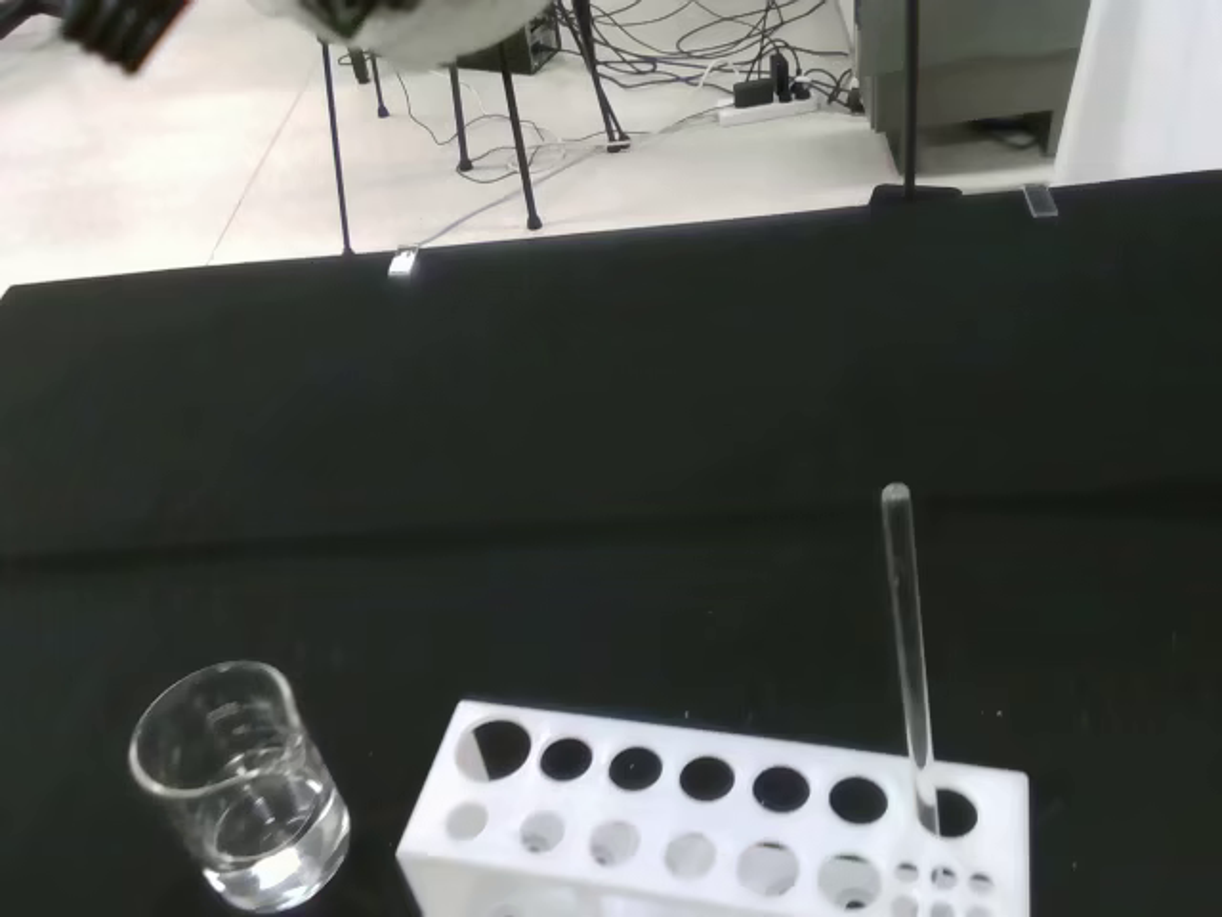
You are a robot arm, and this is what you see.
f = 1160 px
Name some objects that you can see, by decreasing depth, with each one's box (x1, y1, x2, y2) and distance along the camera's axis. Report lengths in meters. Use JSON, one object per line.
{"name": "black power adapter", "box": [733, 78, 775, 109], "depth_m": 2.702}
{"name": "black power adapter", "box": [769, 52, 792, 103], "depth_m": 2.685}
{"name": "white power strip", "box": [718, 97, 827, 128], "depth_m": 2.657}
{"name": "glass beaker", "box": [128, 661, 349, 913], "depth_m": 0.527}
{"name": "glass stirring rod", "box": [880, 483, 939, 835], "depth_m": 0.329}

